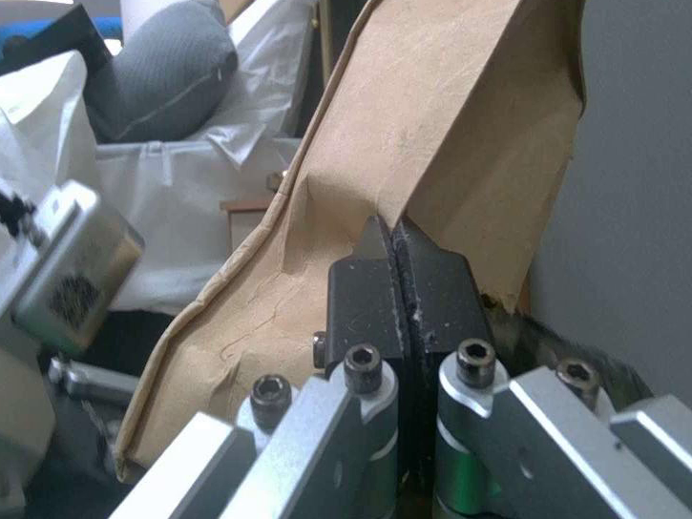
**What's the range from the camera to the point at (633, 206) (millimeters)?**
420 millimeters

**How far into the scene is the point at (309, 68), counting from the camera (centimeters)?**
92.2 centimeters

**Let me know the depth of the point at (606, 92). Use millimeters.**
414 millimeters

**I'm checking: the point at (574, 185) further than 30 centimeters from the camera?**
yes

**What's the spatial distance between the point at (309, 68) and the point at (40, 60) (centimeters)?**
46.0 centimeters

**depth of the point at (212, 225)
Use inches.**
28.5 inches

